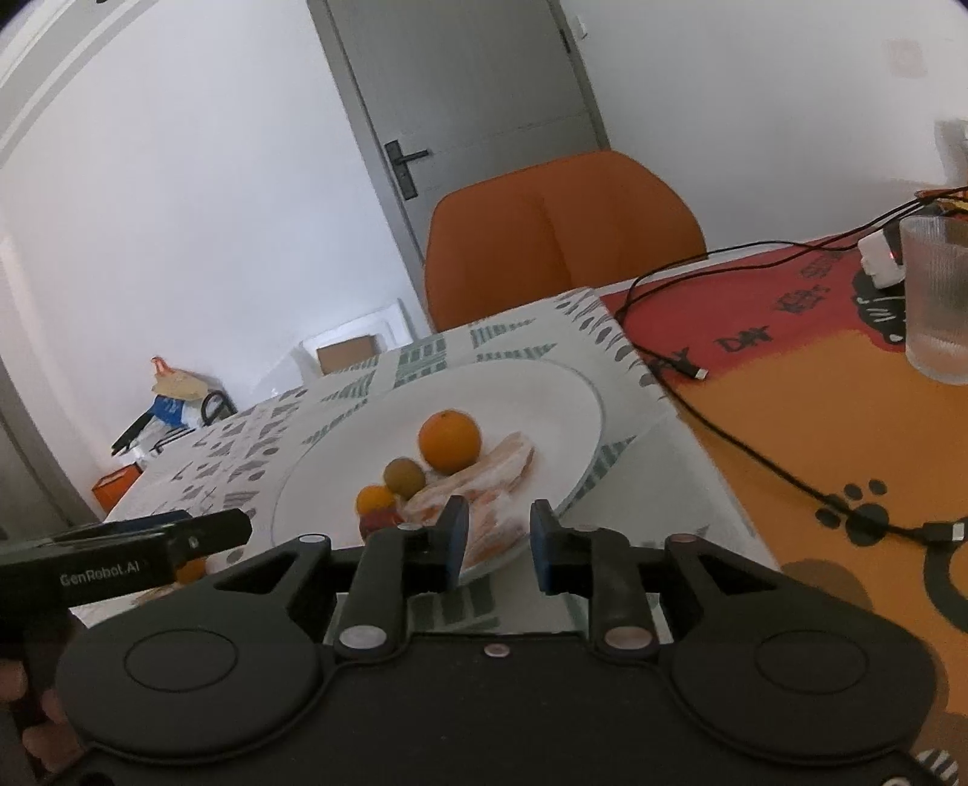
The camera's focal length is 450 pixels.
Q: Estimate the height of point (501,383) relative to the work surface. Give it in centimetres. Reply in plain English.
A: It's 3 cm up.
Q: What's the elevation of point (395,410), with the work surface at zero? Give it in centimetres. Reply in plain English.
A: Its height is 3 cm.
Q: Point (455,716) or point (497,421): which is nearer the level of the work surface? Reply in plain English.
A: Point (497,421) is lower.
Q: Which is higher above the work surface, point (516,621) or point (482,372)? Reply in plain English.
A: Point (482,372) is higher.
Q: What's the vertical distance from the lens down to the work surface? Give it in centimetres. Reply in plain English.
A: The camera is at 17 cm.
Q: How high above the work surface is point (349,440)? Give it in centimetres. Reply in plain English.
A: Its height is 3 cm.
